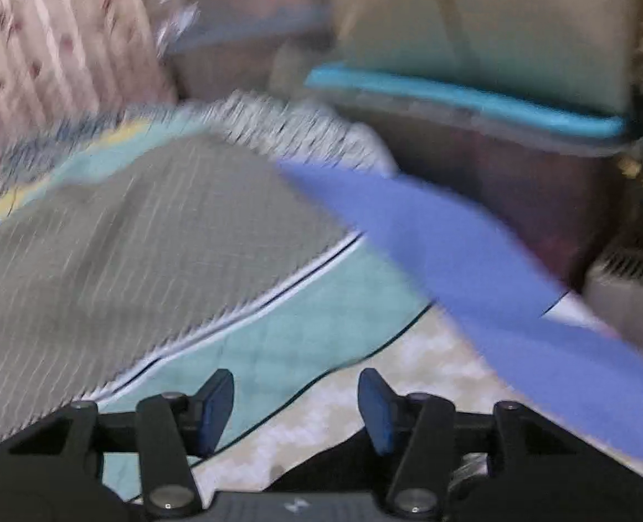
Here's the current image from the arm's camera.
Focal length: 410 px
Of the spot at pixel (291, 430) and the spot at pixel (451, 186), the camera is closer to the spot at pixel (291, 430).
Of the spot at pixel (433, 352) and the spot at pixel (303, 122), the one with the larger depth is the spot at pixel (303, 122).
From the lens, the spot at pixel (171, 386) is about 0.244 m away.
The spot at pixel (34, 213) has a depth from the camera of 0.311 m.
